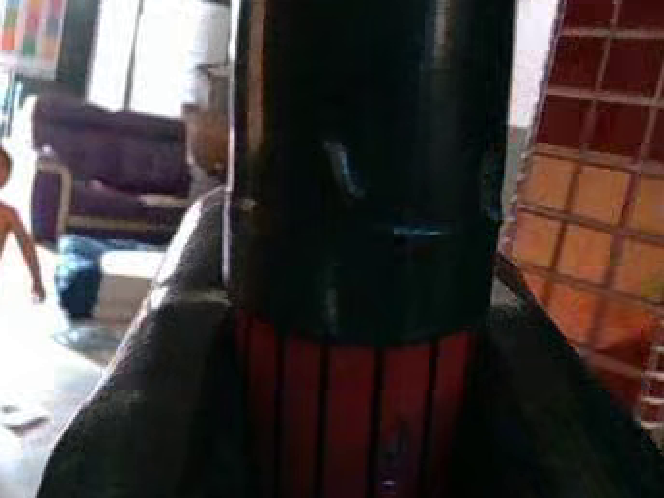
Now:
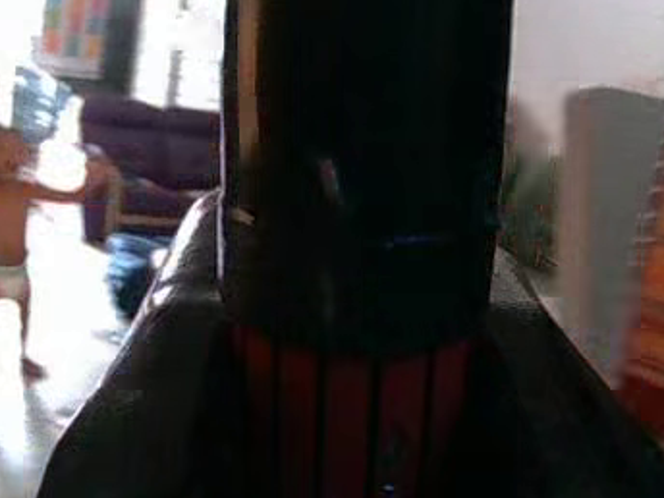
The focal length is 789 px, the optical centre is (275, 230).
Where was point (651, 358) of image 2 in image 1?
hidden
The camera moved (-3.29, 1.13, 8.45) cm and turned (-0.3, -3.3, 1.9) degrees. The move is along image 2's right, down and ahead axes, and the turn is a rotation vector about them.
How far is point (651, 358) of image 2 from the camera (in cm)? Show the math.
In image 1: hidden, so can't triangulate
Depth ≈ 59.8 cm
